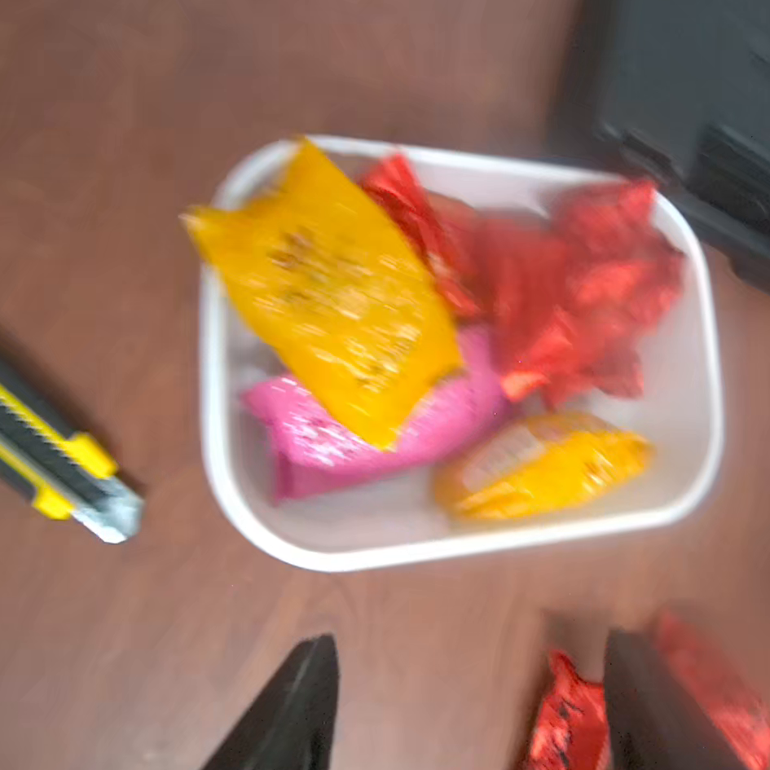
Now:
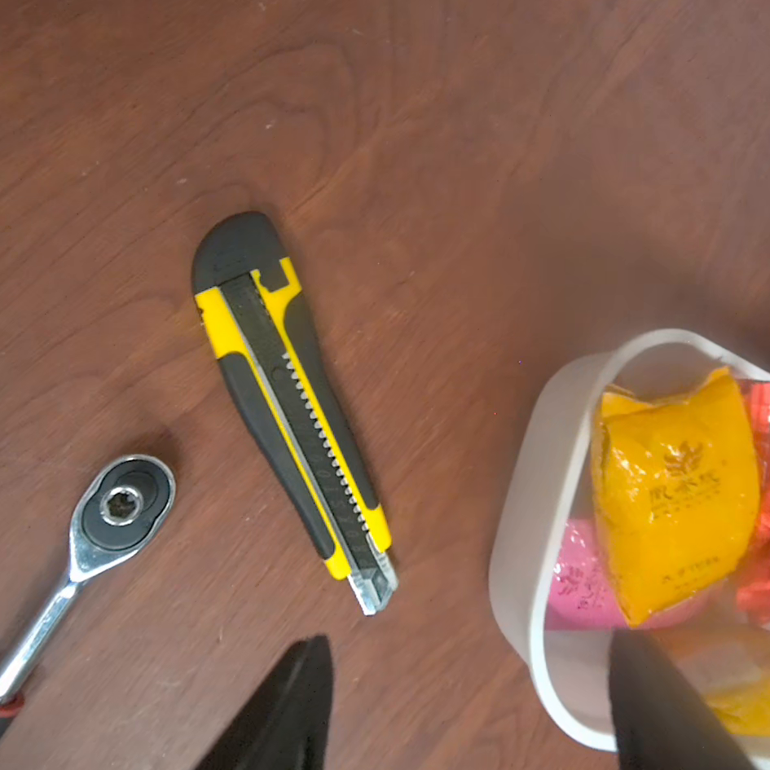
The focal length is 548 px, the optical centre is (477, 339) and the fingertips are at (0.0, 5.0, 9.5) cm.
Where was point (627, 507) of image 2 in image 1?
[270, 323]
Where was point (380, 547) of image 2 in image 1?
[101, 473]
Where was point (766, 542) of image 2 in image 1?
[511, 320]
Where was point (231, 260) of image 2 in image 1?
out of view
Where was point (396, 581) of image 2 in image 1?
[142, 502]
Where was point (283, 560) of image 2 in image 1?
[5, 523]
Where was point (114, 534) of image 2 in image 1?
out of view
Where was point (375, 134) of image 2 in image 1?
out of view
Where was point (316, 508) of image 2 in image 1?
[3, 457]
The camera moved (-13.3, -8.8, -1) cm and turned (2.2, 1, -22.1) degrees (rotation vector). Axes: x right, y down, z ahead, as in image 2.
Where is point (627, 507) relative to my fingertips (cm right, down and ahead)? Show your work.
Match in image 1: (270, 323)
Lens distortion: small
With the camera's turn undone = (270, 323) rotated by (-2.2, -1, 22.1) degrees = (277, 265)
Parallax in x = 277 - 627 = -350 px
Pixels from centre = 277 - 477 = -200 px
Depth = (focal length * move right - pixels from centre * move ahead) / parallax = (548 * (-13.3) - (-200) * (-1)) / (-350) = (-7288.4 - 200) / (-350) = -7488.4 / (-350) = 21.4 cm
Right of the camera ~ 5.9 cm
Down from the camera ~ 6.1 cm
Offset = (right, down, depth) - fingertips = (5.9, 6.1, 21.4) - (0.0, 5.0, 9.5) = (5.9, 1.1, 11.9) cm
Between the fingers? no
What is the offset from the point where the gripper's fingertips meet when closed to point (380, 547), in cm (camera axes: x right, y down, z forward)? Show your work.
Match in image 1: (101, 473)
Lens distortion: small
With the camera's turn undone = (101, 473) rotated by (-2.2, -1, 22.1) degrees = (58, 340)
Parallax in x = 58 - 380 = -322 px
Pixels from centre = 58 - 477 = -419 px
Depth = (focal length * move right - pixels from centre * move ahead) / parallax = (548 * (-13.3) - (-419) * (-1)) / (-322) = (-7288.4 - 419) / (-322) = -7707.4 / (-322) = 23.9 cm
Right of the camera ~ -4.2 cm
Down from the camera ~ 8.5 cm
Offset = (right, down, depth) - fingertips = (-4.2, 8.5, 23.9) - (0.0, 5.0, 9.5) = (-4.2, 3.5, 14.4) cm
Between the fingers? no
